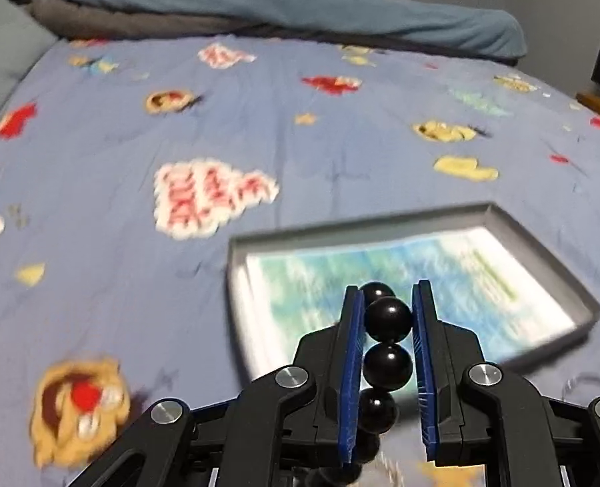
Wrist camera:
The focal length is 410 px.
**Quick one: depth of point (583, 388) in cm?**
about 26.4 centimetres

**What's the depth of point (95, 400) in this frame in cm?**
about 25.7 centimetres

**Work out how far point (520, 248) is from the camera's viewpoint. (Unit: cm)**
about 39.1 centimetres

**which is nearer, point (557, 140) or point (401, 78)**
point (557, 140)

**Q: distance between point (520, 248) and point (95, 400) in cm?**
about 42.0 centimetres

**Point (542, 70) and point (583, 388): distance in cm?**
about 230.6 centimetres

